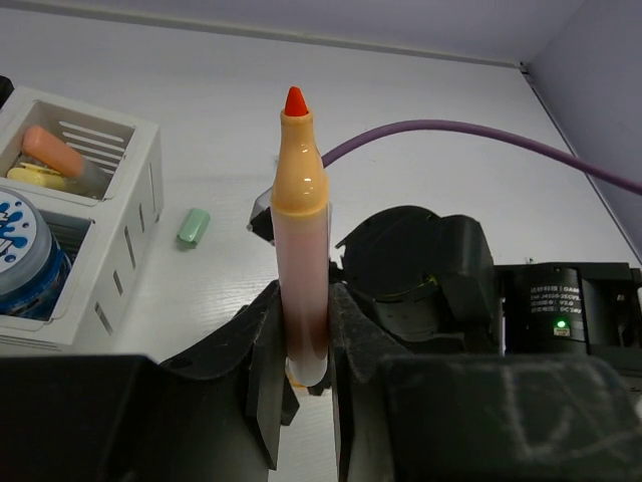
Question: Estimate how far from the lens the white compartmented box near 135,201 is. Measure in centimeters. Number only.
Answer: 31.1

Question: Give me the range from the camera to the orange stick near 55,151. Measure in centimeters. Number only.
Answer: 30.1

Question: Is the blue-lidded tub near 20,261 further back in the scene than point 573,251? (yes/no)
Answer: No.

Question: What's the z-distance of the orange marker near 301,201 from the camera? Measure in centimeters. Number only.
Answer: 9.4

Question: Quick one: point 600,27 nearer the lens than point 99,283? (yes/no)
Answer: No.

